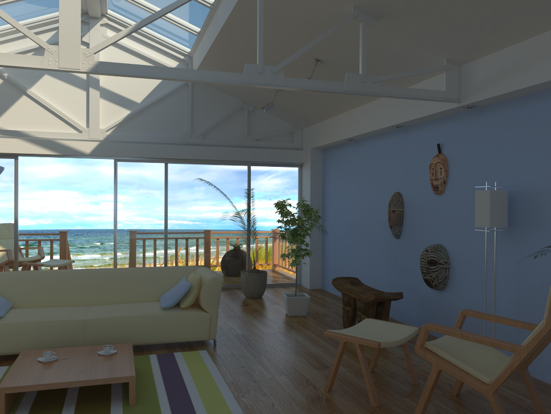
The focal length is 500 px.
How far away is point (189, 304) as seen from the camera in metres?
4.63

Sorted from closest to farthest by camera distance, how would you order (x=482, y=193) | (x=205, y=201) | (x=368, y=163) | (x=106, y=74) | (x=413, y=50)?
1. (x=106, y=74)
2. (x=482, y=193)
3. (x=413, y=50)
4. (x=368, y=163)
5. (x=205, y=201)

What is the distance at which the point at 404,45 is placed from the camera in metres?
4.46

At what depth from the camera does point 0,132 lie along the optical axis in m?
6.90

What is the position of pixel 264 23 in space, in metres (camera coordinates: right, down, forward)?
(-0.11, -1.83, 5.05)

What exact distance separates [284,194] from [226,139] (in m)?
1.29

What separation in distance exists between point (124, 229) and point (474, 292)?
4.95 metres

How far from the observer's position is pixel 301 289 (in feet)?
25.8

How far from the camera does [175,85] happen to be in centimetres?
765

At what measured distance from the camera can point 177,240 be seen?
7646 mm

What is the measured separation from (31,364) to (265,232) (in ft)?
16.2

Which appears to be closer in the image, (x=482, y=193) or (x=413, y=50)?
(x=482, y=193)

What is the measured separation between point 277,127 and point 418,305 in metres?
3.90

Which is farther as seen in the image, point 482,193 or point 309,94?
point 309,94

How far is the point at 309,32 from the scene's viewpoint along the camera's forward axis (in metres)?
4.88

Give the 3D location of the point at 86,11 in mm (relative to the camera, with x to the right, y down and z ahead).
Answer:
(-2684, -2773, 7176)

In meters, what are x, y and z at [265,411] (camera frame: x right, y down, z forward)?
(-0.06, 1.31, 3.22)

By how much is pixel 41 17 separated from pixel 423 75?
5.26 metres

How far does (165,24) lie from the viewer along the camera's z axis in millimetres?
6911

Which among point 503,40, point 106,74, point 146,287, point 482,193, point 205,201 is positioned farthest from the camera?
point 205,201

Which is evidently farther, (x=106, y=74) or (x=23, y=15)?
(x=23, y=15)

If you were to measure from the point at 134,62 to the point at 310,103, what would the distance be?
2.74 meters

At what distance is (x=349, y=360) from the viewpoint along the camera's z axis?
4.28 metres
